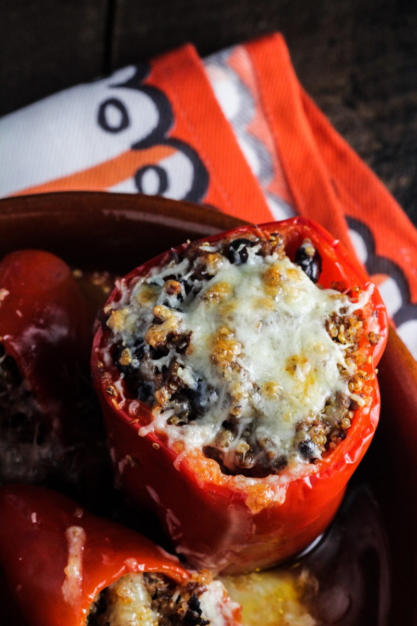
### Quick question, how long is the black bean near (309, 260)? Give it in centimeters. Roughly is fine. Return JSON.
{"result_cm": 1}

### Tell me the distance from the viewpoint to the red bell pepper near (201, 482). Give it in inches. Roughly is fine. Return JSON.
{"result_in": 11}

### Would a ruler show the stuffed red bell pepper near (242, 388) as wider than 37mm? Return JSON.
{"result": true}

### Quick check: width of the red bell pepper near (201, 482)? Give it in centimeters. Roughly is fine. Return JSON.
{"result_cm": 7}

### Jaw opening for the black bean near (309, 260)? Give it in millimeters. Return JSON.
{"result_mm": 7}

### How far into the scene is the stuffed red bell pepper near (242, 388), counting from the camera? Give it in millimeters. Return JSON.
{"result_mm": 287}

